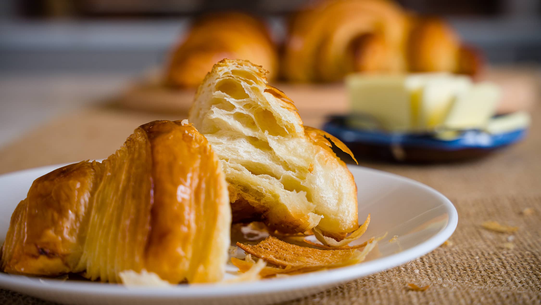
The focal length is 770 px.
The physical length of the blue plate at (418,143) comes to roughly 12 cm.
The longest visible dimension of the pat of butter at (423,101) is 10 cm.
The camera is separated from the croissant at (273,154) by 34 cm.
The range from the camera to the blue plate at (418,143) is 46 cm.
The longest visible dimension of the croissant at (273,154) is 9 cm.
